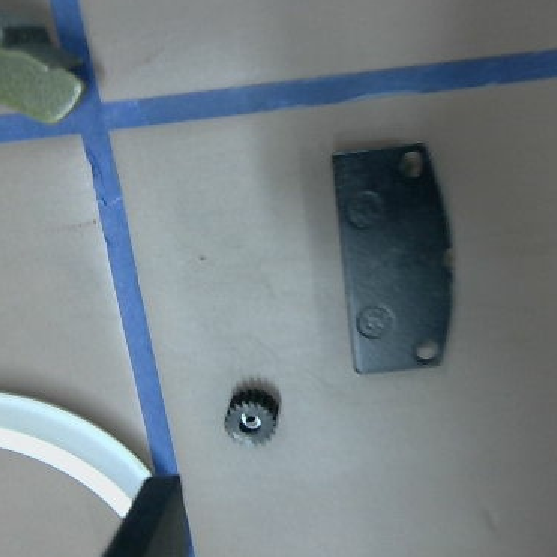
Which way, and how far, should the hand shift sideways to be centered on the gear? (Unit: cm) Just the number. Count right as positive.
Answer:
-4.7
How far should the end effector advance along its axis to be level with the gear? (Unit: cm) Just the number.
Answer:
11.7
